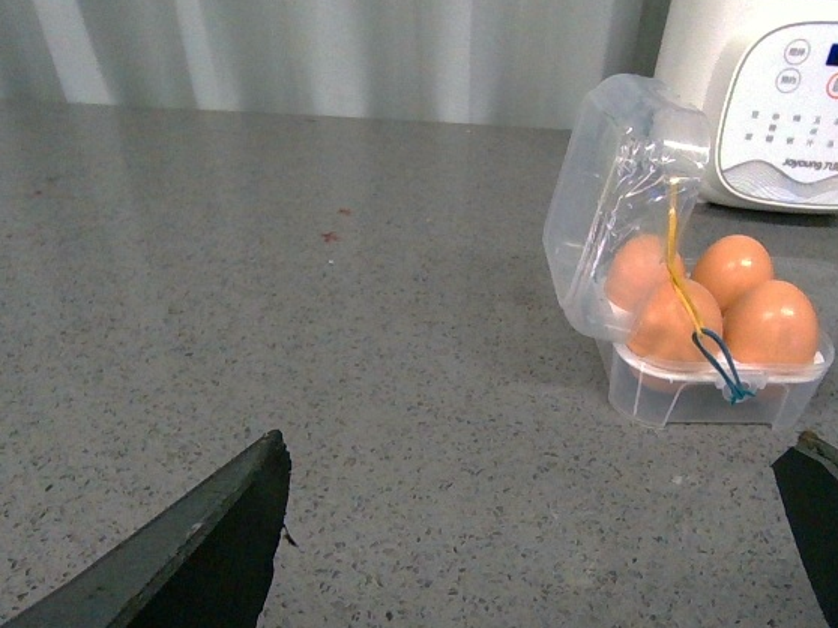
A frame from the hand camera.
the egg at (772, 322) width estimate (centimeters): 3.8
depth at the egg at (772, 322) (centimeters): 25.2
